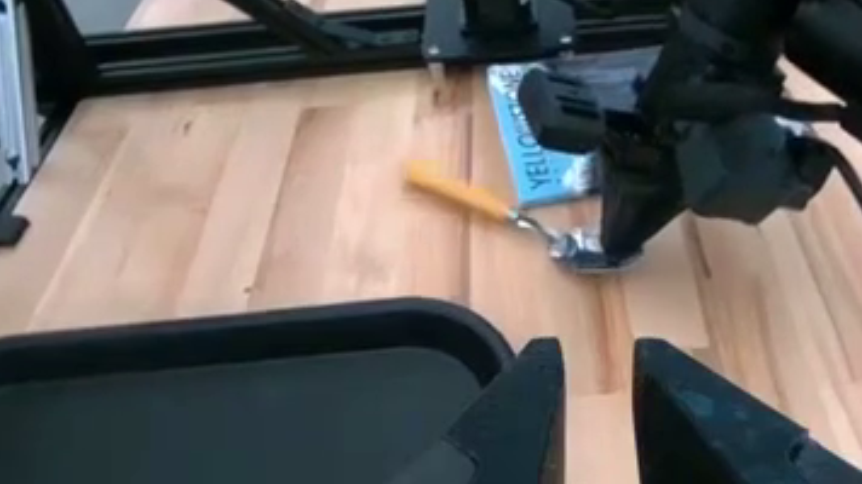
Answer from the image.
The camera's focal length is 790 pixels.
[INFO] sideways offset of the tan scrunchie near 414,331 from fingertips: not in frame
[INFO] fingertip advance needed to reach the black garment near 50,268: black garment not visible
